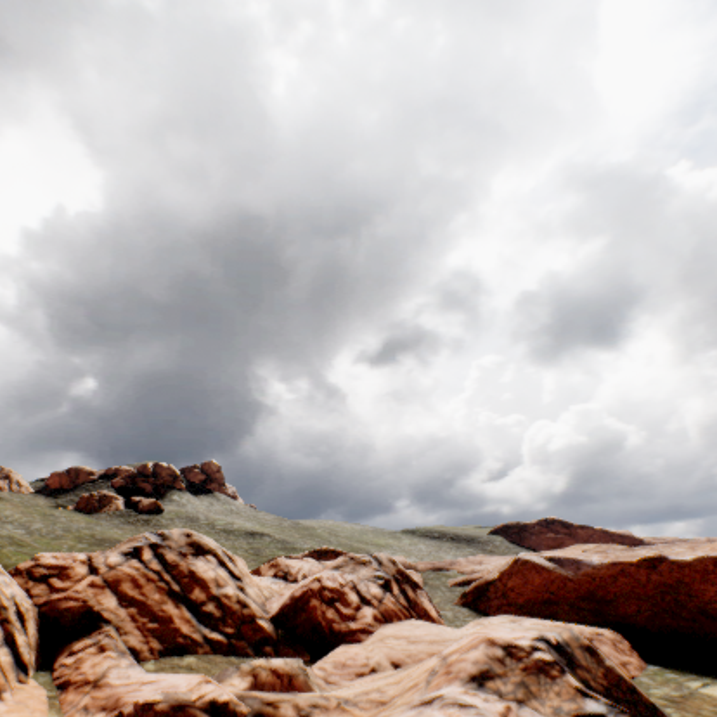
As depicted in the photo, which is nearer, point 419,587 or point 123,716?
point 123,716

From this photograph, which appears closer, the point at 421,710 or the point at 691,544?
the point at 421,710

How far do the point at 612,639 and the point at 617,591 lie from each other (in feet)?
29.5

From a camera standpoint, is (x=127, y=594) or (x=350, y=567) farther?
(x=350, y=567)

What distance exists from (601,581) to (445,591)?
1586 centimetres

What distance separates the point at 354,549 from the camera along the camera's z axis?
7323 cm

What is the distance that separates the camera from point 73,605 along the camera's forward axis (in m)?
29.0

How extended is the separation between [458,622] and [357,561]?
11.4 meters

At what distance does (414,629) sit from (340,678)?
699 centimetres

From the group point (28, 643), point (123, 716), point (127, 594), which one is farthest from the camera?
point (127, 594)

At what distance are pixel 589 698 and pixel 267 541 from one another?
59.6 meters

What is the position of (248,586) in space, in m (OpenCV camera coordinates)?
(-8.19, 17.11, 38.53)

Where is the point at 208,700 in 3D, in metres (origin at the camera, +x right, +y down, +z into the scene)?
(-5.77, 13.26, 19.37)

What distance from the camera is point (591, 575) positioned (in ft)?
155

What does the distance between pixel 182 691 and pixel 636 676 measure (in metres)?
31.2

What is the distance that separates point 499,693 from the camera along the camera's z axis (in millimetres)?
16964

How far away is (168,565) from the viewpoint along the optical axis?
3427 centimetres

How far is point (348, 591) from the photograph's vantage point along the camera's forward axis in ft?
123

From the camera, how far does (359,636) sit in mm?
33968

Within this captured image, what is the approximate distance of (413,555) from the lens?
75.2 meters

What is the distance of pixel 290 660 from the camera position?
25.8 m

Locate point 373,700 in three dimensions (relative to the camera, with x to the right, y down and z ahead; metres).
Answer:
(0.55, 13.42, 20.03)

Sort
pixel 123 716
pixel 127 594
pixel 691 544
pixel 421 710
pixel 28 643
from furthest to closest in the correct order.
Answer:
pixel 691 544 → pixel 127 594 → pixel 28 643 → pixel 123 716 → pixel 421 710
